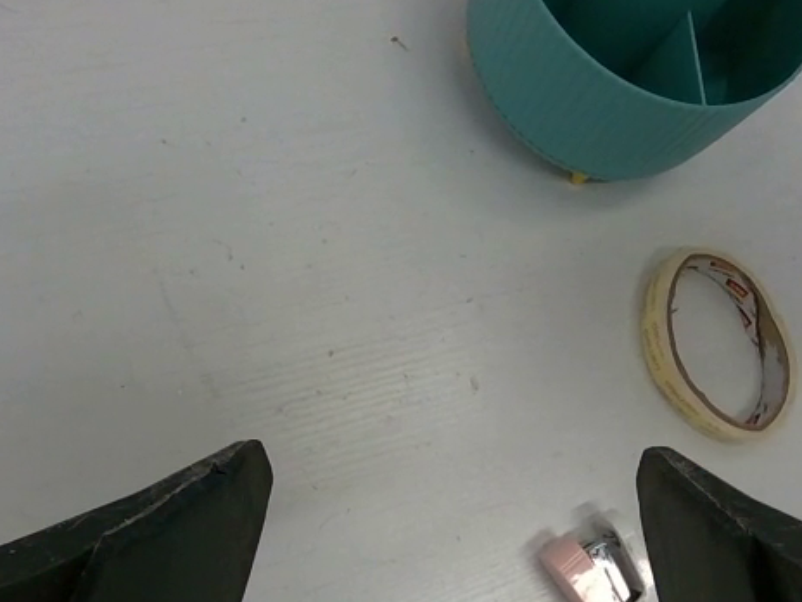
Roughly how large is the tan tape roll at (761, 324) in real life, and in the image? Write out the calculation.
Physical span ≈ 10.3 cm
Edge pixels: (662, 264), (770, 427)
Apparent span = sqrt((770 - 662)^2 + (427 - 264)^2) = 196 px
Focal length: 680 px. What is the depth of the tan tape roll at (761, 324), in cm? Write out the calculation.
Distance from the camera = focal length * physical span / apparent span = 680 * 10.3 / 196 = 35.7 cm
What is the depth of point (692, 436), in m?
0.355
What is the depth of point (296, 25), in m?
0.332
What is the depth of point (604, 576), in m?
0.308
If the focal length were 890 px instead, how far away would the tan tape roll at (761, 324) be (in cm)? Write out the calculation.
Distance from the camera = focal length * physical span / apparent span = 890 * 10.3 / 196 = 46.8 cm
